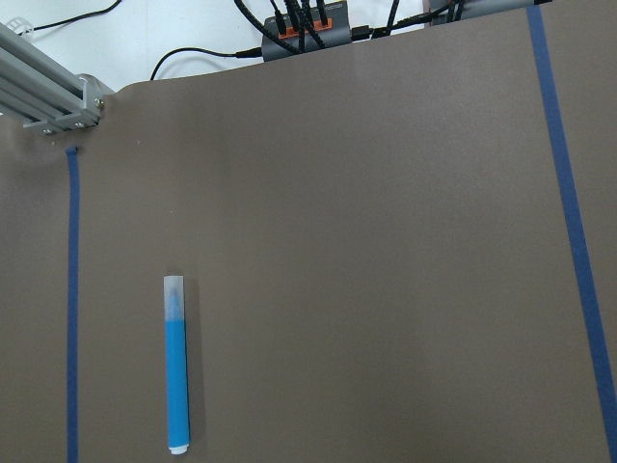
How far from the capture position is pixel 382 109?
1.168 feet

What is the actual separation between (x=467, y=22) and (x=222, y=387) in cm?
34.6

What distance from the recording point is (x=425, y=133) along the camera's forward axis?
0.345 metres

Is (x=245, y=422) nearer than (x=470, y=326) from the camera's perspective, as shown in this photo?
No

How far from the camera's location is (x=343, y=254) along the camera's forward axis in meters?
0.342

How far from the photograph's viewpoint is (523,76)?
336 mm

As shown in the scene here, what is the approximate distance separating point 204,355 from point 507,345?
0.225 m

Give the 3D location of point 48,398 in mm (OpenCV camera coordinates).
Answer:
(-220, 143, 374)

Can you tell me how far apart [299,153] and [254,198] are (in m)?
0.052

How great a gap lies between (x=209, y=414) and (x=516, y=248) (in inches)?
10.22

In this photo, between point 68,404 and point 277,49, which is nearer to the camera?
point 68,404

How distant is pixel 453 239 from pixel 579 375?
0.120m

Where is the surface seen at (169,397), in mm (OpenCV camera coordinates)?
(-107, 129, 342)

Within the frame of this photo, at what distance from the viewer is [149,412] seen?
0.353m

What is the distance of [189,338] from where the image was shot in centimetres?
35.7

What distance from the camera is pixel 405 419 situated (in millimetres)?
312

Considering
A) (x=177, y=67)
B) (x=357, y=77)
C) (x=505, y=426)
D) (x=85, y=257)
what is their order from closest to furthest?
1. (x=505, y=426)
2. (x=357, y=77)
3. (x=85, y=257)
4. (x=177, y=67)

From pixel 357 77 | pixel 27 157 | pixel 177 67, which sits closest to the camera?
pixel 357 77

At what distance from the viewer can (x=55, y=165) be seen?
0.414 metres

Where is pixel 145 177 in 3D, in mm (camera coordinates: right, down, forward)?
(-144, -47, 392)

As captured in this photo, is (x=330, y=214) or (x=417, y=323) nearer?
(x=417, y=323)

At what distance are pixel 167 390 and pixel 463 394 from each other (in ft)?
0.726

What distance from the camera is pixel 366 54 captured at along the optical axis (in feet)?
1.203
